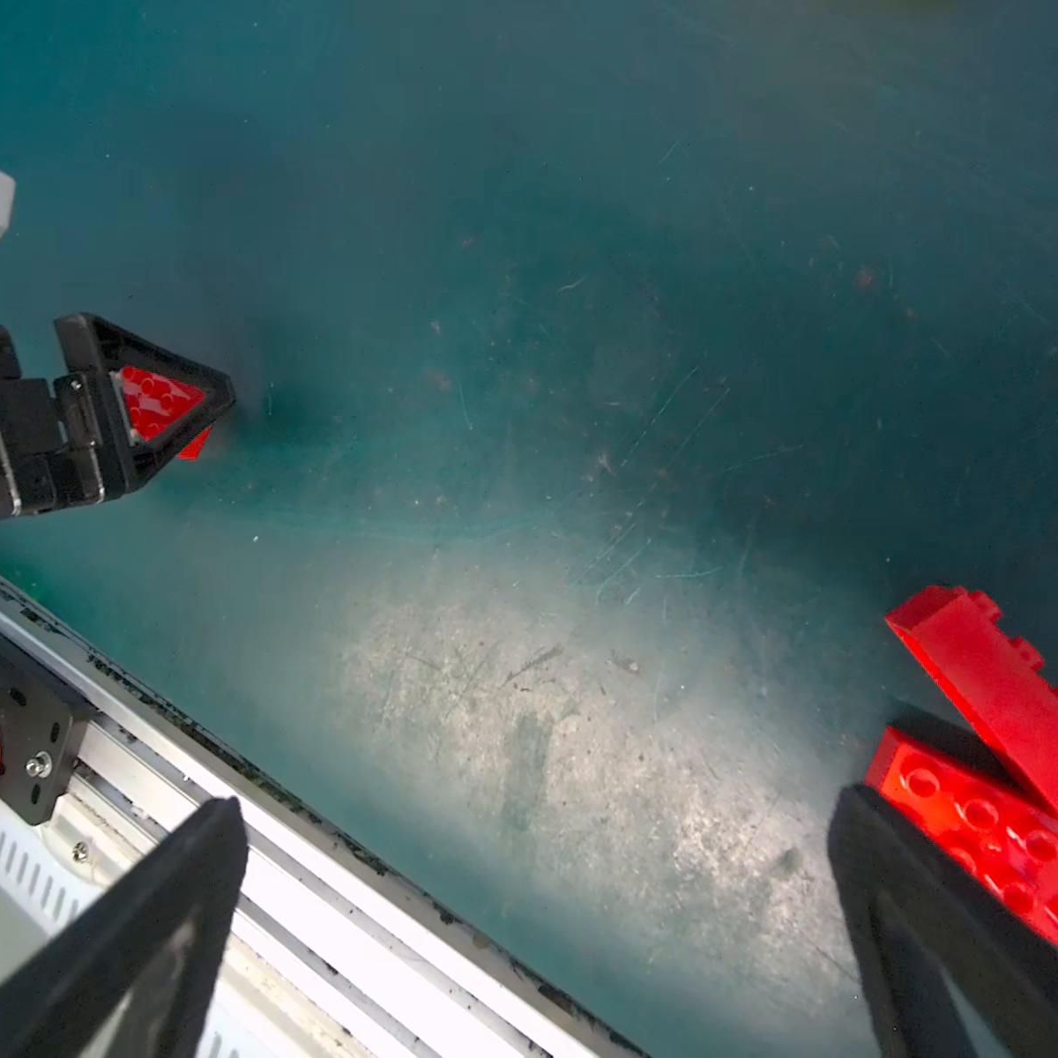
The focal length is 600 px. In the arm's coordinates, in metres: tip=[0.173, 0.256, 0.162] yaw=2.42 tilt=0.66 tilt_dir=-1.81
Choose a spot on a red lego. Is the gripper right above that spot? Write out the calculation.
Red lego: pixel (1026, 718)
Where the gripper would land: (633, 668)
Offset right in the picture ~ 0.116 m
Offset up in the picture ~ -0.003 m
Picture right, in the arm's axes = (cos(yaw), sin(yaw)) = (cos(2.42), sin(2.42)) = (-0.751, 0.661)
Picture up, in the arm's axes = (-sin(yaw), cos(yaw)) = (-0.661, -0.751)
Move = offset right * picture right + offset up * picture up = 0.116 * (-0.751, 0.661) + (-0.003) * (-0.661, -0.751) = (-0.085, 0.079) m
Target = tip + move = (0.173, 0.256) + (-0.085, 0.079) = (0.088, 0.335) m
Length of the move = sqrt((-0.085)**2 + 0.079**2) = 0.116 m
Lined up (within 0.02 m)? 0.116 >= 0.02, so no
